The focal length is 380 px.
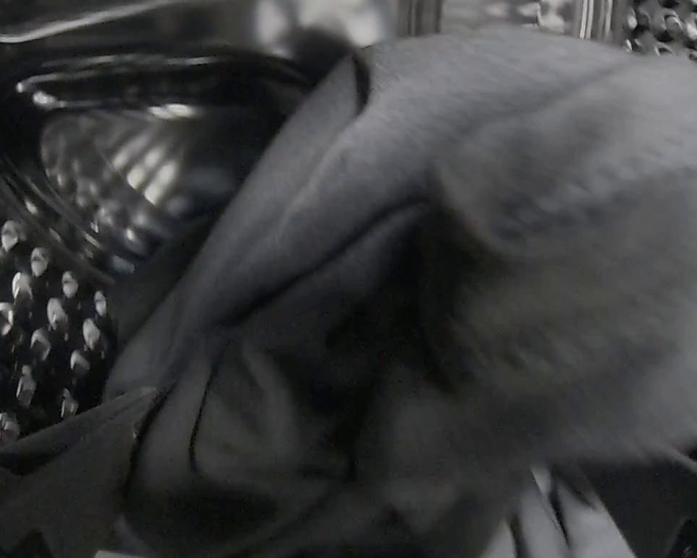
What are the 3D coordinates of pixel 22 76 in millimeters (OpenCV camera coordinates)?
(-197, -108, 155)

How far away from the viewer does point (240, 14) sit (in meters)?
0.157

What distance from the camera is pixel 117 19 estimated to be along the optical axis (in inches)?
5.81

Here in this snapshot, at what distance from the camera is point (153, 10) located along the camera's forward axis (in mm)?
149

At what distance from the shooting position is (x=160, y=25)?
0.154 m

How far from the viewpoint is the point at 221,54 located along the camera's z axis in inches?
6.49

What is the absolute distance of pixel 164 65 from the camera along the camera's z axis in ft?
0.542

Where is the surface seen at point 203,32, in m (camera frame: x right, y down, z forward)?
(-0.078, -0.125, 0.159)

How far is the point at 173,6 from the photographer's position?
14.9 centimetres

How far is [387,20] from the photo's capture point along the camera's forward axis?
0.540ft

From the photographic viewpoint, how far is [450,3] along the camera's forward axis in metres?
0.184
